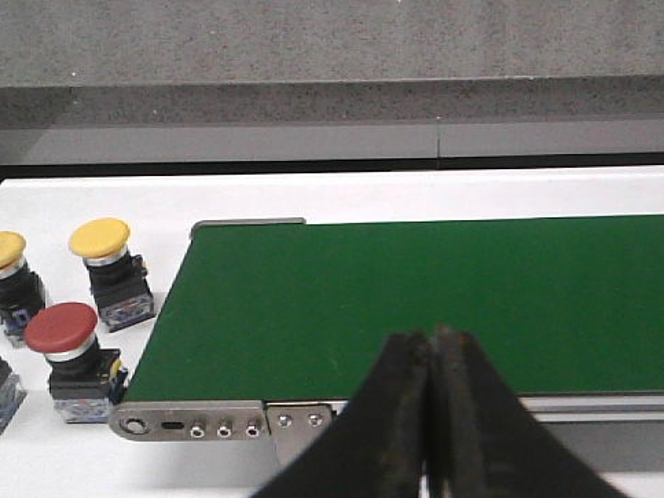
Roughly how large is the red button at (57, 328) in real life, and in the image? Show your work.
Physical size ≈ 3.7 cm
Endpoints: (26, 328), (94, 328)
Size in the image = 94 - 26 = 68 px
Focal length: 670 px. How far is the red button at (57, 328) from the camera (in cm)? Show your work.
Distance from the camera = focal length × physical size / size in the image = 670 × 3.7 / 68 = 36.5 cm
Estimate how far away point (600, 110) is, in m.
0.60
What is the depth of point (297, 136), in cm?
62.5
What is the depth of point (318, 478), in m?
0.07
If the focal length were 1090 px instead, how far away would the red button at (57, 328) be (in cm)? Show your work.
Distance from the camera = focal length × physical size / size in the image = 1090 × 3.7 / 68 = 59.3 cm
